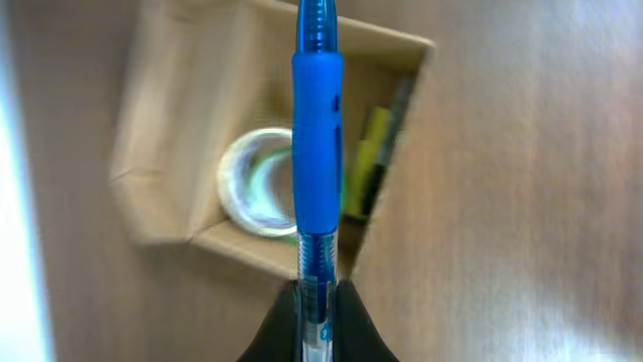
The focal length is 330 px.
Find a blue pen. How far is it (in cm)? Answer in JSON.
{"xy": [317, 60], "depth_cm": 6.6}
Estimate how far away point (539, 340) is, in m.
0.326
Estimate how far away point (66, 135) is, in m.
0.404
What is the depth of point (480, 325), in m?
0.335
